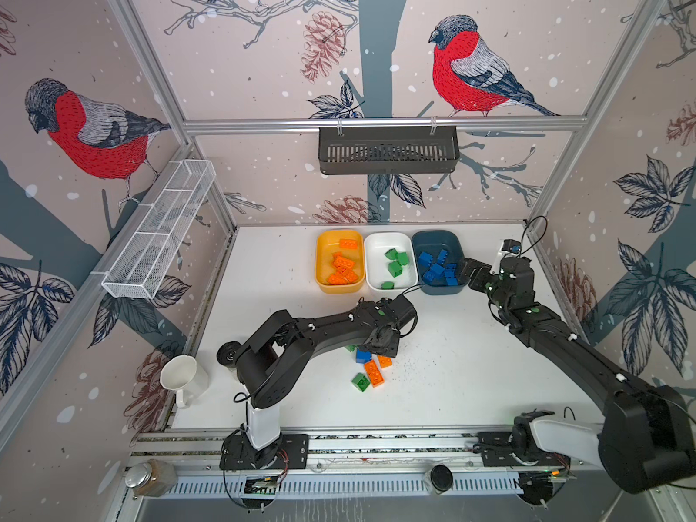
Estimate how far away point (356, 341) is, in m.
0.60
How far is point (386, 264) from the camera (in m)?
1.10
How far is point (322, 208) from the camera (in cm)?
122.6
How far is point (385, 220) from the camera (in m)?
1.27
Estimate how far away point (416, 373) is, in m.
0.87
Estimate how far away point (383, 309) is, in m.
0.72
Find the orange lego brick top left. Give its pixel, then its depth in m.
(338, 278), 1.055 m
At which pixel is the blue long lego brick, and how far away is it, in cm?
(443, 255), 109.9 cm
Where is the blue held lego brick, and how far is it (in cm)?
(436, 276), 105.4 cm
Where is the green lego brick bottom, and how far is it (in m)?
(359, 378), 0.839 m
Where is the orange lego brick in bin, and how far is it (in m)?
(344, 243), 1.159 m
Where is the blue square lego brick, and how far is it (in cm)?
(425, 259), 108.8 cm
